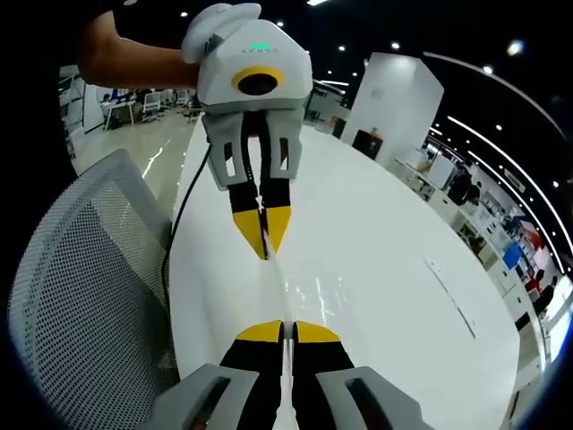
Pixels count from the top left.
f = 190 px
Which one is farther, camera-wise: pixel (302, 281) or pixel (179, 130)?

Pixel (179, 130) sits farther back.

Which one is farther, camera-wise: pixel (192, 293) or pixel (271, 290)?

Pixel (271, 290) sits farther back.

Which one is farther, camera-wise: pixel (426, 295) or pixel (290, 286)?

Pixel (426, 295) sits farther back.

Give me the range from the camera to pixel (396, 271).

Roughly 35.4 cm from the viewpoint.

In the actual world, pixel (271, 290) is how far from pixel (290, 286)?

I'd say 3.0 cm.

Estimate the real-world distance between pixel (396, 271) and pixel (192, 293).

It's about 38.5 cm.

